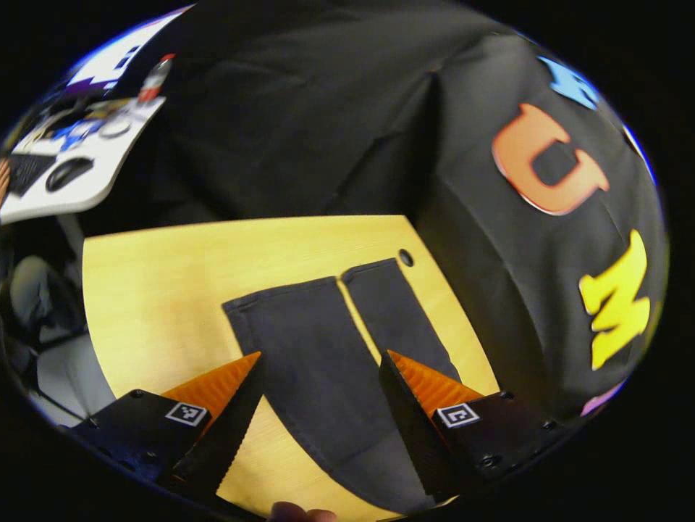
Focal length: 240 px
The range from the camera to the spot at pixel (519, 223) is 431mm.
The distance between the lens and the spot at pixel (156, 275) is 209mm.
The spot at pixel (151, 291) and the spot at pixel (157, 321) are 42mm apart.
